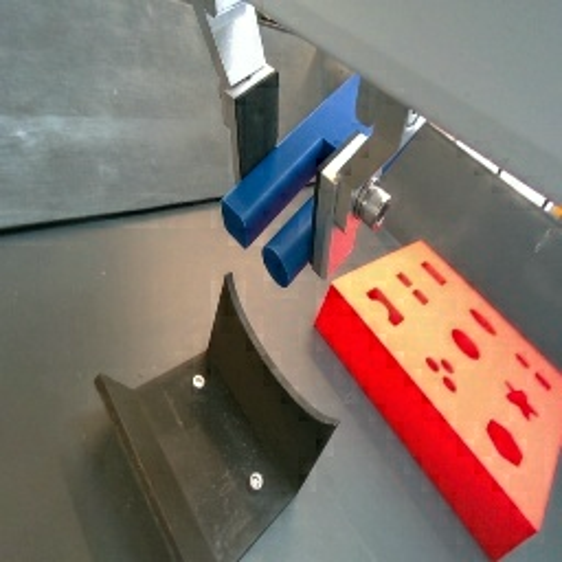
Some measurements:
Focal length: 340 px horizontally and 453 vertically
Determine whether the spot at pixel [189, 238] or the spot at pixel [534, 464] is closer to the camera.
the spot at pixel [534, 464]

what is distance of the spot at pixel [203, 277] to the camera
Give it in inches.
14.8in

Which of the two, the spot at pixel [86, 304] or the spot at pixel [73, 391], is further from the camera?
the spot at pixel [86, 304]

